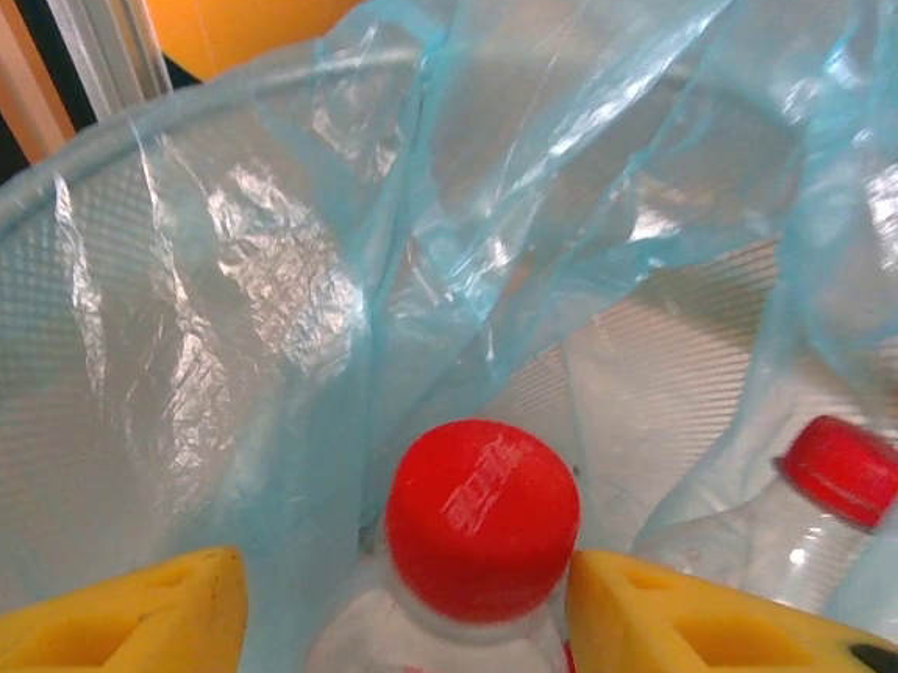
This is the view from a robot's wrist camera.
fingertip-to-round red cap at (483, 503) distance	2.1 cm
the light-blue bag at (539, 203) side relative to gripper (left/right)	right
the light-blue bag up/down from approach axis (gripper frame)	up 3.4 cm
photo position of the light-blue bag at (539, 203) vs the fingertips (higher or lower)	higher
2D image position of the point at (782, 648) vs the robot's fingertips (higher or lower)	lower
